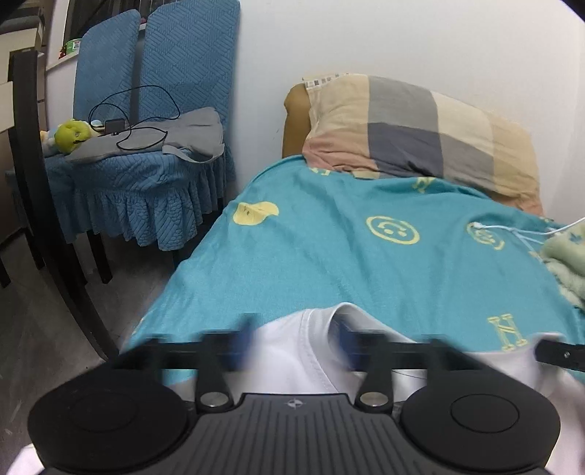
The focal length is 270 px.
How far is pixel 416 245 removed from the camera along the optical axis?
0.32 metres

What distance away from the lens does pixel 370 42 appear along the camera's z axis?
629mm

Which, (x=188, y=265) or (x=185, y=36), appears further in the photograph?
(x=185, y=36)

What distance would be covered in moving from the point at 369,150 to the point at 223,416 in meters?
0.55

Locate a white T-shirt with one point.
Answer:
(292, 350)

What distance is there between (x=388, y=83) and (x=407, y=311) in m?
0.62

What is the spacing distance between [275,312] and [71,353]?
2.340 feet

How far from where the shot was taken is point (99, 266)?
0.73 m

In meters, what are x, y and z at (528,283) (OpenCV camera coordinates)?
(0.323, 0.040, 0.274)

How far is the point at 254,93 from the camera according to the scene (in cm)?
79.0

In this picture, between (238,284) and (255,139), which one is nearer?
(238,284)

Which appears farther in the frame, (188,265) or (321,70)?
(321,70)

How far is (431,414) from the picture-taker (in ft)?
0.16

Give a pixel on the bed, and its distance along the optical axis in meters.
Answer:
(329, 255), 0.281 meters

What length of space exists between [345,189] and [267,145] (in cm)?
55.0

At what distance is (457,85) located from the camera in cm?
63.3

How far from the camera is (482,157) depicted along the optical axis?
517 mm

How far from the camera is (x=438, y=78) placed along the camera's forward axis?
639 millimetres

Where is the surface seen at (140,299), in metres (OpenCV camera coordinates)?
(-0.475, 0.136, 0.732)
